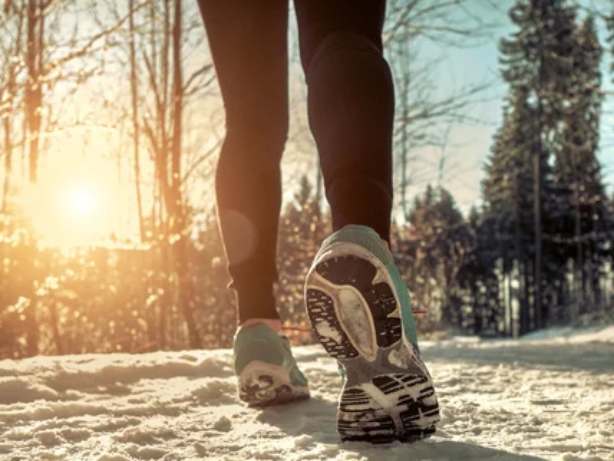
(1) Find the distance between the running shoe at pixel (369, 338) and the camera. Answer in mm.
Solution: 808 mm.
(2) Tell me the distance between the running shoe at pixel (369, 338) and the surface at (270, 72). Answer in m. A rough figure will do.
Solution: 0.38 m.
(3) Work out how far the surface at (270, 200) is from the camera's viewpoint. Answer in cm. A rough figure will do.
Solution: 98 cm.
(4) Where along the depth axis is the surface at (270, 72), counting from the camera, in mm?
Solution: 965 mm.
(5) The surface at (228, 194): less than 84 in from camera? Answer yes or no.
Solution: Yes.
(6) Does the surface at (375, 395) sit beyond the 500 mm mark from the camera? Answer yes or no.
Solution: Yes.
